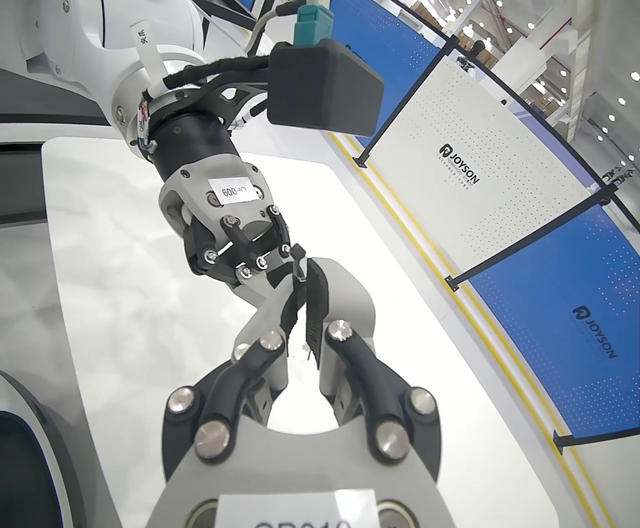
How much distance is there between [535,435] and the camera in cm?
154.8

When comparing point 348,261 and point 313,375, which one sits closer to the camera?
point 313,375

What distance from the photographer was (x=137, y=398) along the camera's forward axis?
219 mm

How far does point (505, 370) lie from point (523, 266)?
82.5 centimetres

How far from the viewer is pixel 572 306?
4.380 feet

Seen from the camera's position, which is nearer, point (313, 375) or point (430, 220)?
point (313, 375)

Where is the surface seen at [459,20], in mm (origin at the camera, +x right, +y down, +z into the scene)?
(2988, -4827, 4513)

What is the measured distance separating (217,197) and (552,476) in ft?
8.482

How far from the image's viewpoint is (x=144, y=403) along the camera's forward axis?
0.220 m

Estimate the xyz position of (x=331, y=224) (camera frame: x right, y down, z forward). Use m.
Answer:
(0.038, -0.070, 0.518)

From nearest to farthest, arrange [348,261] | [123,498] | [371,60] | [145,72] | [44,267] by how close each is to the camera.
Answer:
[145,72] → [123,498] → [348,261] → [44,267] → [371,60]

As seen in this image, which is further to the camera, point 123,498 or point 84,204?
point 84,204

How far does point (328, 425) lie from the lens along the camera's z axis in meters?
0.297

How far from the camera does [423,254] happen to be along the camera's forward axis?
5.729 ft

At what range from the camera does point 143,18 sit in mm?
142

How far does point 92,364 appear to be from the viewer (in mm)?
214

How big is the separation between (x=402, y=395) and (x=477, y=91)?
187.3cm

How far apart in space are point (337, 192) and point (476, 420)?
0.547 m

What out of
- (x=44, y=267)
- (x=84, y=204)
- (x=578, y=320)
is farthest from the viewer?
(x=578, y=320)

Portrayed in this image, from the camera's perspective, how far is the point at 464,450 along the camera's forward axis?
38.4 centimetres

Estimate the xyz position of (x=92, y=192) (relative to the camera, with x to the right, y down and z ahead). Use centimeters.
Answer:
(-28.0, -8.2, 29.7)

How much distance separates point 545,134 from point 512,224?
1.695 feet

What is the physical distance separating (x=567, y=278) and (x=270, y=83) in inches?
75.50
